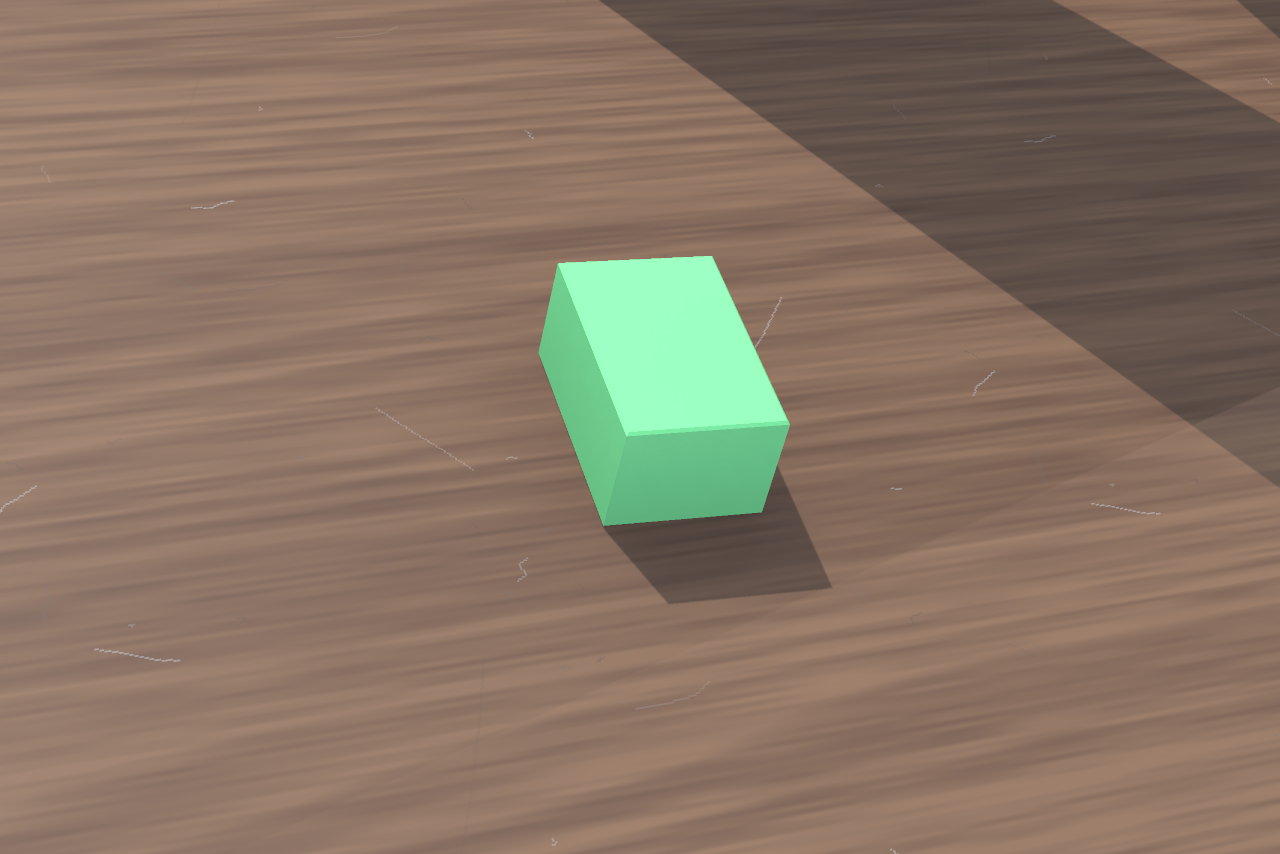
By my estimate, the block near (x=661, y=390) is 42.4 centimetres from the camera.
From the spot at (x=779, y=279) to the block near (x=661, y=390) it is 7.4 centimetres.
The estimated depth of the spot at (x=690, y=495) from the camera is 43.1 centimetres.
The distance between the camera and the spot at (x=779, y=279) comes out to 49.0 centimetres.
